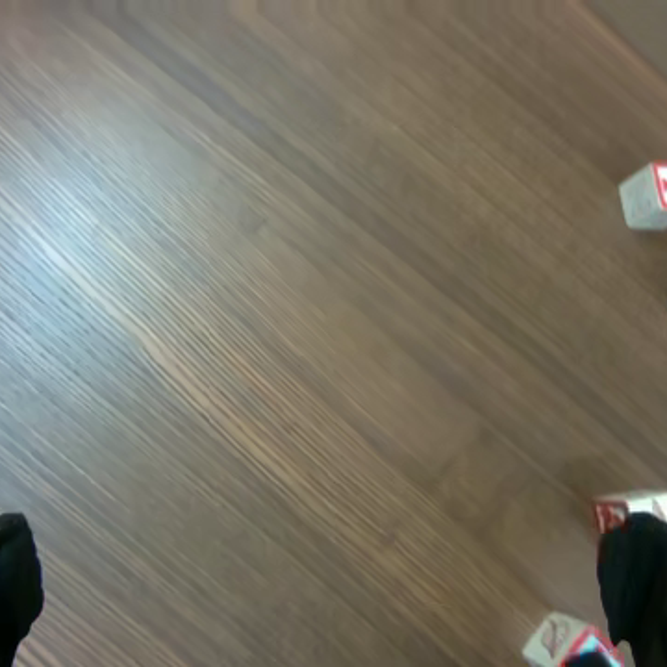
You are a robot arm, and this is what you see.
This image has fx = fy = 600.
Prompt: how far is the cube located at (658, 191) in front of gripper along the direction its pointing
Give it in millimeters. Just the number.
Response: 287

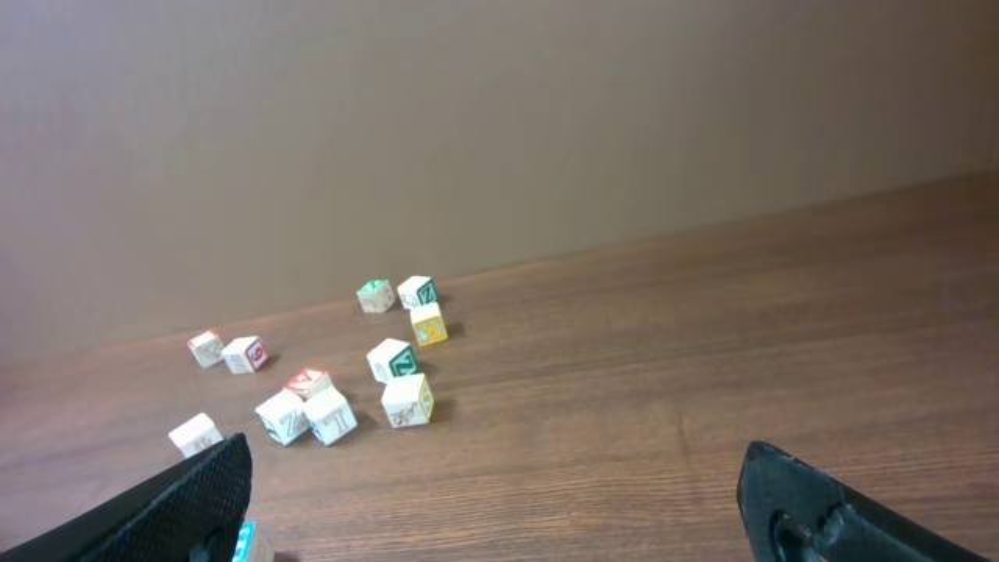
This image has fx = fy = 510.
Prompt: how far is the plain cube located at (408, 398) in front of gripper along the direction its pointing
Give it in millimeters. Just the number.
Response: 241

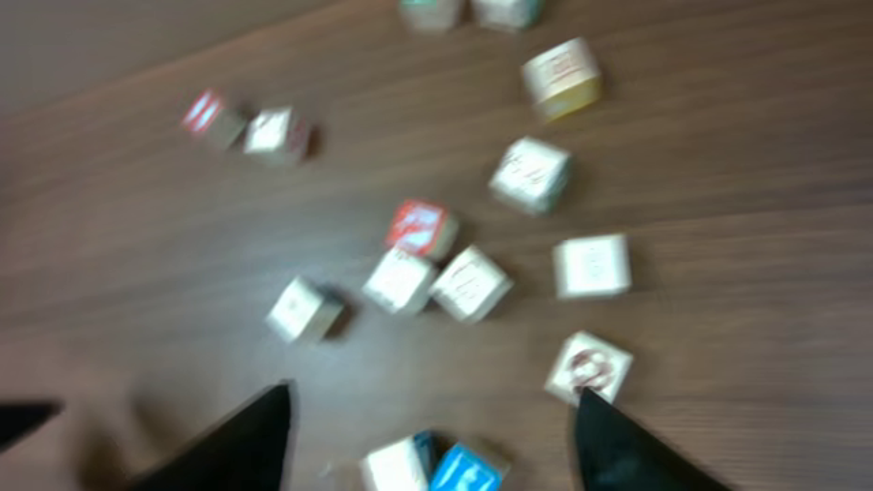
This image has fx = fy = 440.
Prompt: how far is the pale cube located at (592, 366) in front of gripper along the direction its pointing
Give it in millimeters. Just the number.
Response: 107

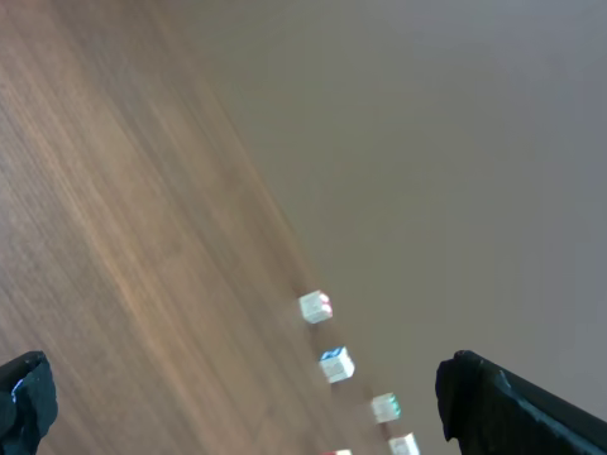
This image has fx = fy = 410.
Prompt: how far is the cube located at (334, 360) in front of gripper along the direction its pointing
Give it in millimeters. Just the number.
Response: 305

